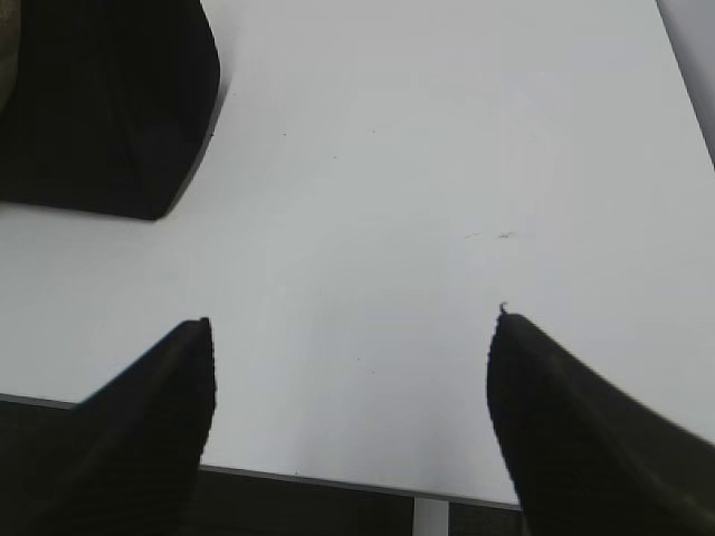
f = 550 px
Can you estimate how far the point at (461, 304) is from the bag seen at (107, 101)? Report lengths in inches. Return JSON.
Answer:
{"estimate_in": 9.7}
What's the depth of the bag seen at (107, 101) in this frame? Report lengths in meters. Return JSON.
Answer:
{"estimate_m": 0.304}
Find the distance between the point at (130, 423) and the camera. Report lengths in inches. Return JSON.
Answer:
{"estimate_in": 3.1}
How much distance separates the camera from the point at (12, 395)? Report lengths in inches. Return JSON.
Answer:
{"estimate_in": 12.5}
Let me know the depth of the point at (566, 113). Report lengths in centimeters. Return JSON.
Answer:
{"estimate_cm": 46.1}
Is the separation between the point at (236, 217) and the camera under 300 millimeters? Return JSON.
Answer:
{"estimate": false}
